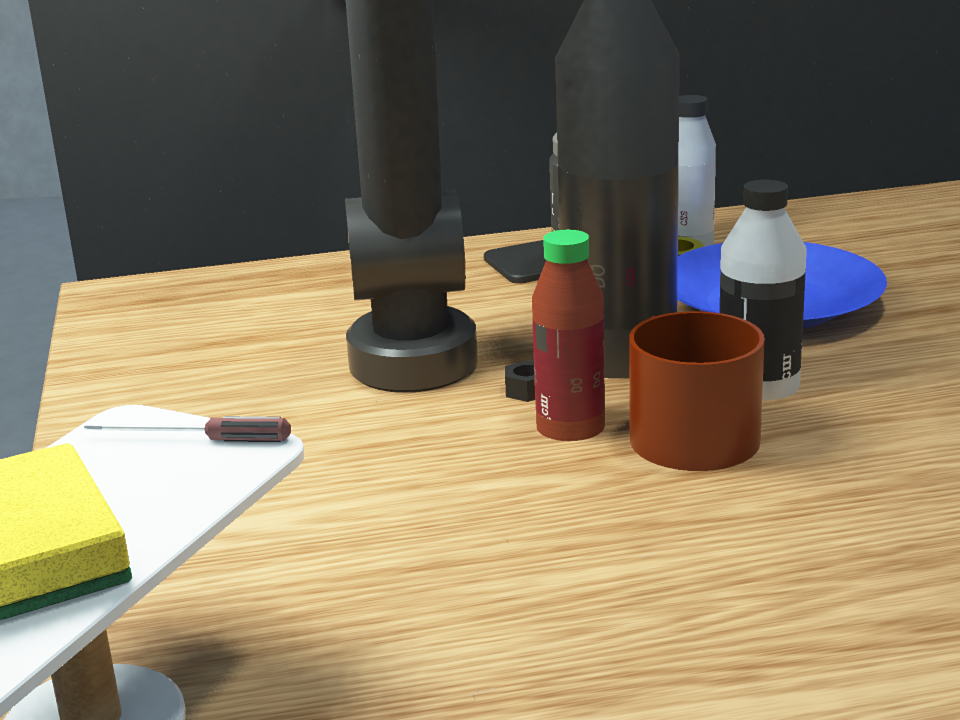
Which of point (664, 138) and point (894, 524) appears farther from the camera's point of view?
point (664, 138)

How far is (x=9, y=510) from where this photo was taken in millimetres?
641

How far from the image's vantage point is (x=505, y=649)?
0.76 metres

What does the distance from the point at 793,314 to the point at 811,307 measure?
6.72 inches

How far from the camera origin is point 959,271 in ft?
4.04

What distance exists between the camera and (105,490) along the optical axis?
27.87 inches

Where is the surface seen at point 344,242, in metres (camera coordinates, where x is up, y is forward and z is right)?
(0.133, 1.607, -0.153)

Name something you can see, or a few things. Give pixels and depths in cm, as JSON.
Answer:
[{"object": "nut", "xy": [520, 381], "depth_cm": 103.4}]

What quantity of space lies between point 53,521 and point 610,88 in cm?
51.4

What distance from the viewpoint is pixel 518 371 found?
3.466ft

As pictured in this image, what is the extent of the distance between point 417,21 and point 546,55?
660 millimetres

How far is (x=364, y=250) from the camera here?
1.02 metres

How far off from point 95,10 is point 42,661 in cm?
102.0

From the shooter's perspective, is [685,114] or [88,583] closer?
[88,583]

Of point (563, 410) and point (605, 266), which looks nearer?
point (563, 410)

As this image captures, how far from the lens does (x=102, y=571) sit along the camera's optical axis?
62.1 cm

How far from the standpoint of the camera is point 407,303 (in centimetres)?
105.1

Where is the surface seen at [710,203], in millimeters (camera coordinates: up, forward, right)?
(142, 1296, 210)
